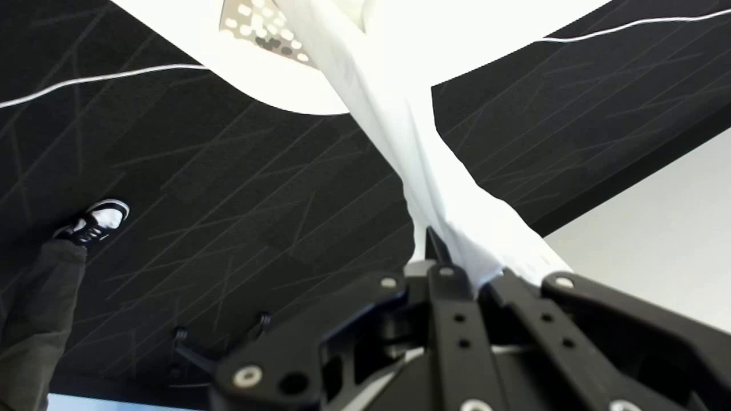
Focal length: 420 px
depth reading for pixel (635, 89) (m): 1.66
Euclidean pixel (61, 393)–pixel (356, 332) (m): 2.67
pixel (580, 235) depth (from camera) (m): 1.97
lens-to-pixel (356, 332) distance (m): 0.10
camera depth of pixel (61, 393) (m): 2.09
